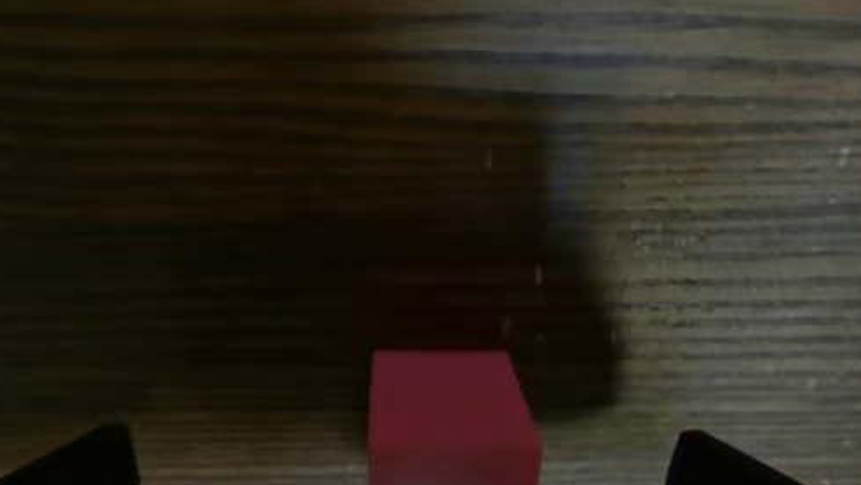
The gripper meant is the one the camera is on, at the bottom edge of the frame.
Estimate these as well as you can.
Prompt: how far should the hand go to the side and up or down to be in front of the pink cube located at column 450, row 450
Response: Slide 0.8 centimeters right and 1.4 centimeters up.

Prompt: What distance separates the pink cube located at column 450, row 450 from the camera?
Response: Its depth is about 8.1 centimeters.

